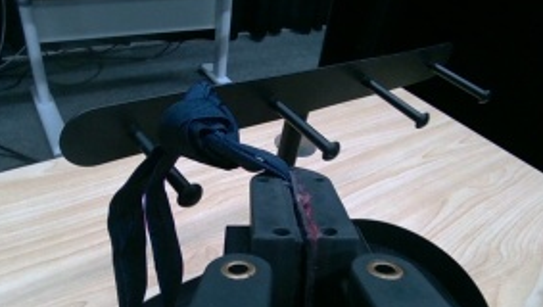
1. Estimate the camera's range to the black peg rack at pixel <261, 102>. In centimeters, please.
18.5cm
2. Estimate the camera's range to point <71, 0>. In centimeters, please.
141.5cm
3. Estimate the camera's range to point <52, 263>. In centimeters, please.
31.0cm
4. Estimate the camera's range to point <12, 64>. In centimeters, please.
177.0cm
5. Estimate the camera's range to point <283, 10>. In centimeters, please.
240.2cm
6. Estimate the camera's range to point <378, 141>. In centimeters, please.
52.7cm
